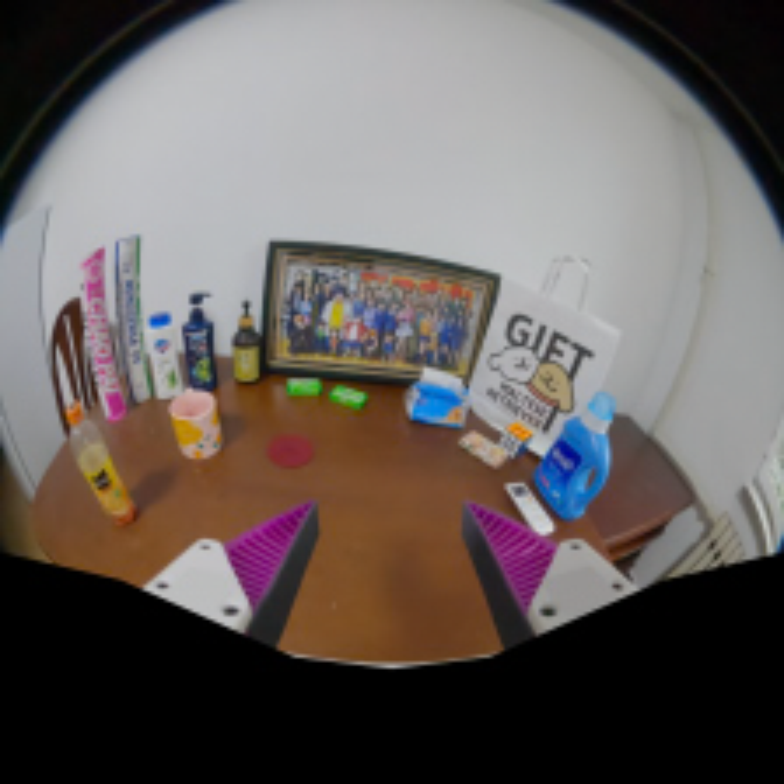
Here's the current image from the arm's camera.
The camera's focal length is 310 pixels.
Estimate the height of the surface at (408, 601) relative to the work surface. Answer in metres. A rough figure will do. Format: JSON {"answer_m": 0.00}
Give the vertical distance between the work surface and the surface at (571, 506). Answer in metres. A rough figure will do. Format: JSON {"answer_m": 0.03}
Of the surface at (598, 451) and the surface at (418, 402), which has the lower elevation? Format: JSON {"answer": "surface at (418, 402)"}
